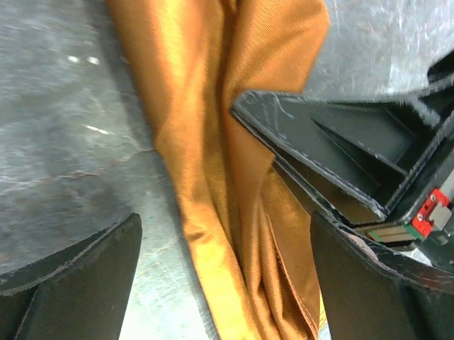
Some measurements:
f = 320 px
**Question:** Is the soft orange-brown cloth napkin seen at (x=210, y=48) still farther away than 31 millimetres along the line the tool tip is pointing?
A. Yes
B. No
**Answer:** A

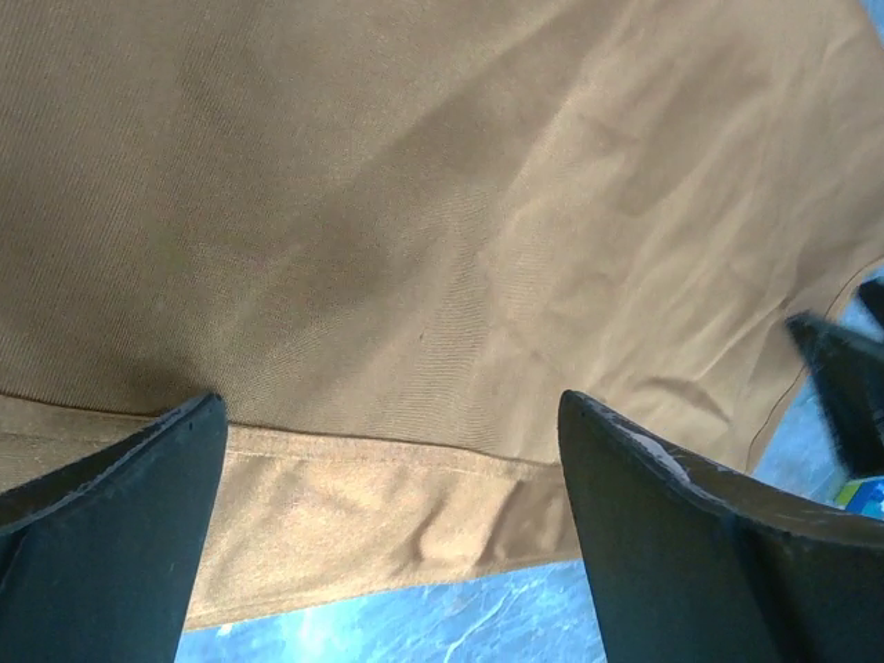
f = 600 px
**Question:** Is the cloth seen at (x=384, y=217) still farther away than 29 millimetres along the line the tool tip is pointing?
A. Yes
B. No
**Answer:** A

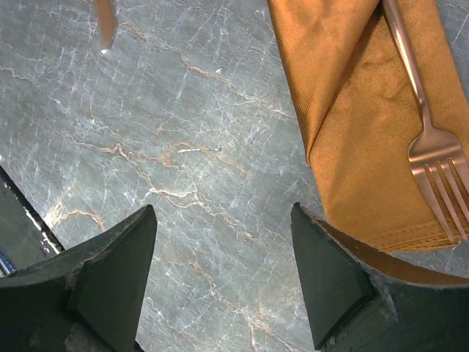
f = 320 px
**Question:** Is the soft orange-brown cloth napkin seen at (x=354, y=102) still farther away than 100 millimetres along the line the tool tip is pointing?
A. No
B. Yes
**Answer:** A

